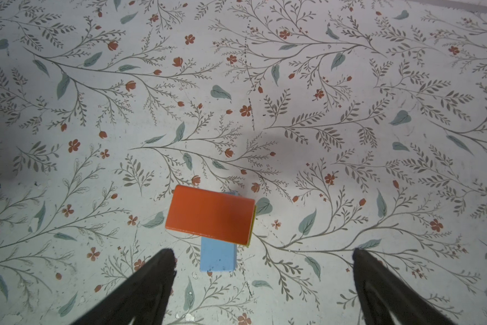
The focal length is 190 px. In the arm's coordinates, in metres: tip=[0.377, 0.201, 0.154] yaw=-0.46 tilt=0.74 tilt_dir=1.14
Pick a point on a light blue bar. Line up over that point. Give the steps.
Light blue bar: pixel (218, 257)
Spot straight below the gripper: (265, 230)
Gap right in the picture ≈ -0.039 m
Gap up in the picture ≈ -0.012 m
Picture right, in the arm's axes = (cos(yaw), sin(yaw)) = (cos(-0.46), sin(-0.46)) = (0.896, -0.444)
Picture up, in the arm's axes = (-sin(yaw), cos(yaw)) = (0.444, 0.896)
Move = gap right * picture right + gap up * picture up = -0.039 * (0.896, -0.444) + (-0.012) * (0.444, 0.896) = (-0.040, 0.007) m
Goal = tip + move = (0.377, 0.201) + (-0.040, 0.007) = (0.337, 0.208) m
Length of the move = sqrt((-0.040)^2 + 0.007^2) = 0.041 m
Lined up already (within 0.02 m)? 0.041 >= 0.02, so no
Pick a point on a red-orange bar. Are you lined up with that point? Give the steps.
Red-orange bar: pixel (209, 214)
Spot straight below the gripper: (265, 230)
Gap right in the picture ≈ -0.038 m
Gap up in the picture ≈ 0.021 m
Picture right, in the arm's axes = (cos(yaw), sin(yaw)) = (cos(-0.46), sin(-0.46)) = (0.896, -0.444)
Picture up, in the arm's axes = (-sin(yaw), cos(yaw)) = (0.444, 0.896)
Move = gap right * picture right + gap up * picture up = -0.038 * (0.896, -0.444) + 0.021 * (0.444, 0.896) = (-0.025, 0.036) m
Goal = tip + move = (0.377, 0.201) + (-0.025, 0.036) = (0.352, 0.237) m
Length of the move = sqrt((-0.025)^2 + 0.036^2) = 0.044 m
Lined up (within 0.02 m)? 0.044 >= 0.02, so no
